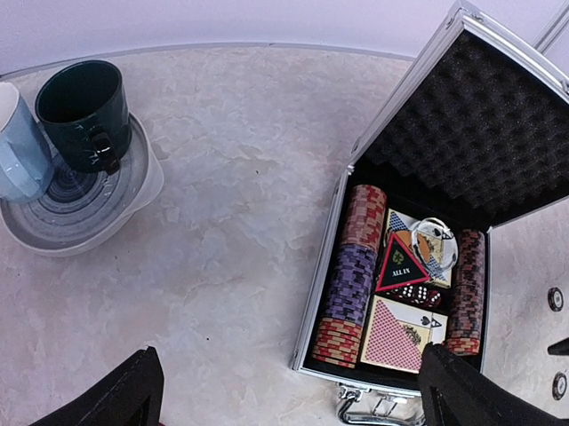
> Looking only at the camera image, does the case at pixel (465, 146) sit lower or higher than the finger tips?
The case at pixel (465, 146) is higher in the camera image.
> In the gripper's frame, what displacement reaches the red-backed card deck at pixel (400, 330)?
The hand-frame displacement from the fingertips to the red-backed card deck at pixel (400, 330) is 0.11 m to the right, 0.13 m down and 0.13 m forward.
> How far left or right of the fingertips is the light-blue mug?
0.20 m to the left, more or less.
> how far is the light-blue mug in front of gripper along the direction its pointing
Estimated 0.12 m.
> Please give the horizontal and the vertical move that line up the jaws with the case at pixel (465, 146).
Correction is 0.16 m to the right and 0.03 m up.
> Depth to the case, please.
It's about 0.25 m away.
